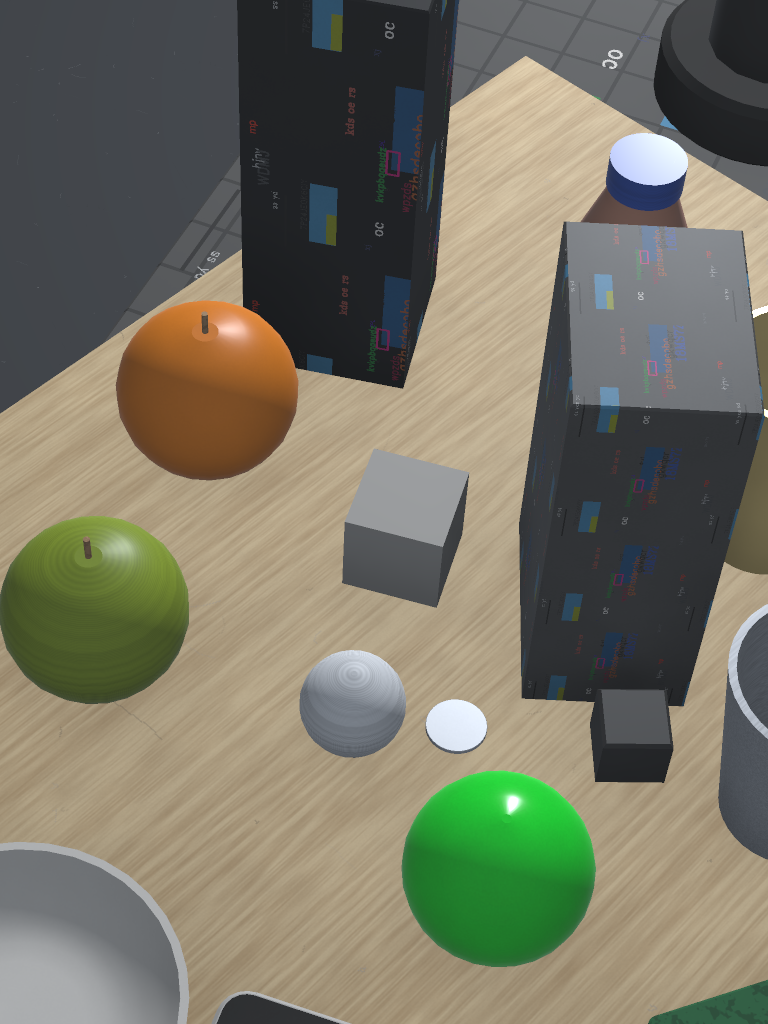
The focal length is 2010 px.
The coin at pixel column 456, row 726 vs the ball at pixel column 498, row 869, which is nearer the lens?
ball
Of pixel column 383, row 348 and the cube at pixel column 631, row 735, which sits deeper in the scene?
pixel column 383, row 348
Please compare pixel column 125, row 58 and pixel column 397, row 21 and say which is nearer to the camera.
pixel column 397, row 21
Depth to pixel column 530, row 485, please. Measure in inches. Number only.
30.9
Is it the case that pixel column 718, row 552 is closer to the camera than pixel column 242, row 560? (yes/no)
yes
